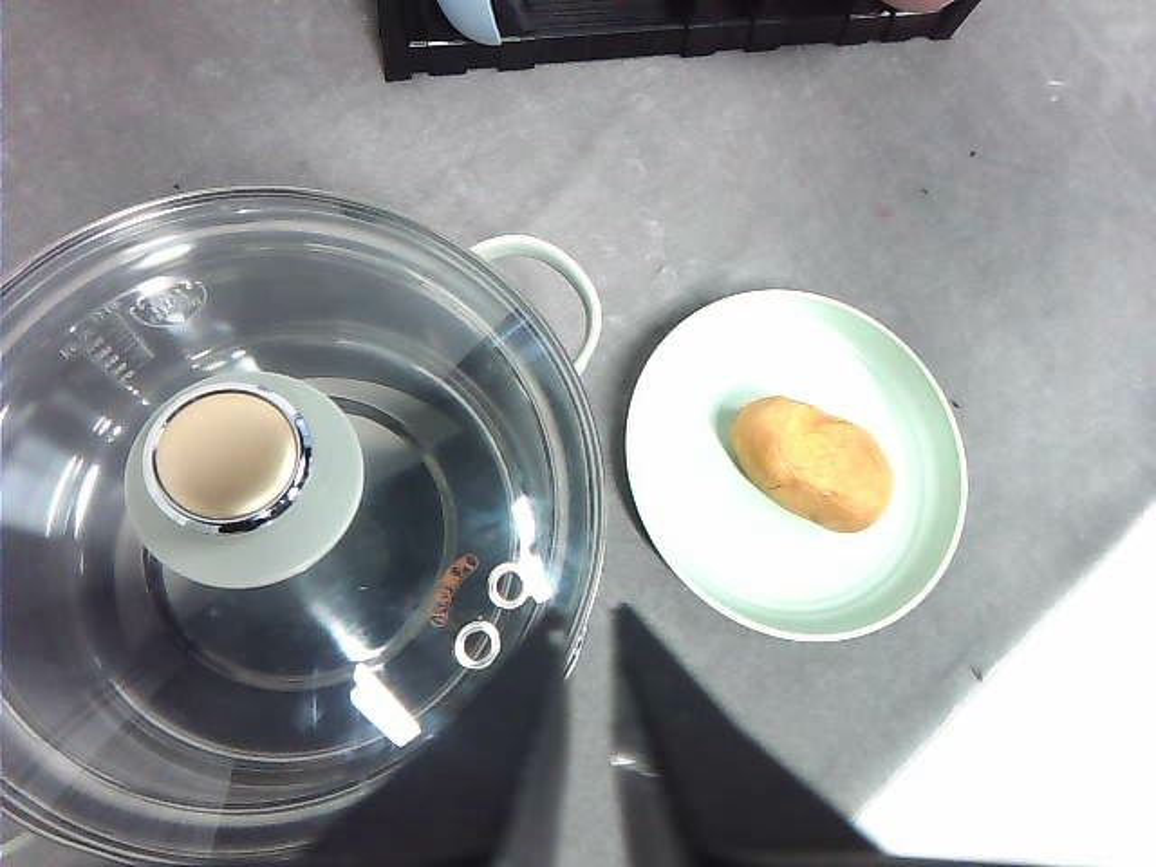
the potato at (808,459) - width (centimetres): 5.5
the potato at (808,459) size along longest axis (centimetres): 9.1
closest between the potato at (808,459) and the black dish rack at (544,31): potato
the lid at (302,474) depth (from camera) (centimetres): 24.4
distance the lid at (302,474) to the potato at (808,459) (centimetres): 27.4
